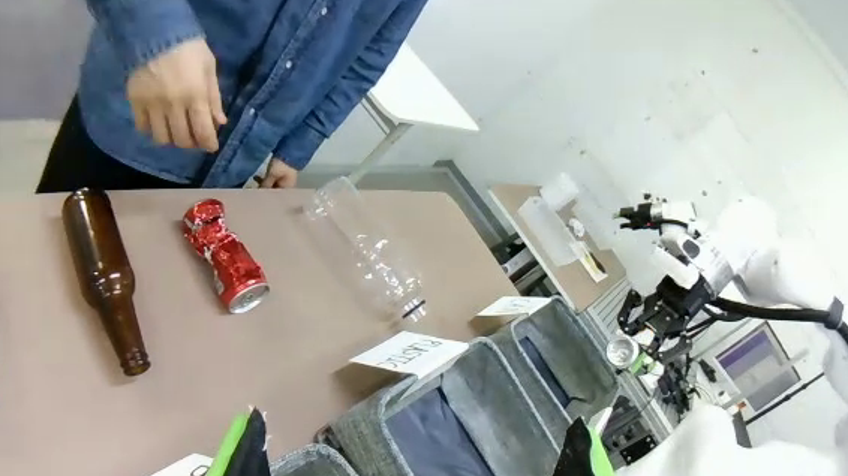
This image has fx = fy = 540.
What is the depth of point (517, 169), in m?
3.691
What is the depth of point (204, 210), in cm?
60.0
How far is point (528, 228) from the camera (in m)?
2.035
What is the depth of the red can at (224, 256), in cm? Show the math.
True span ≈ 13.9 cm
Edge pixels: (196, 203), (253, 308)
Span in the image = sqrt((253 - 196)^2 + (308 - 203)^2) = 119 px
Depth = focal length * true span / span in the image = 540 * 13.9 / 119 = 63.1 cm
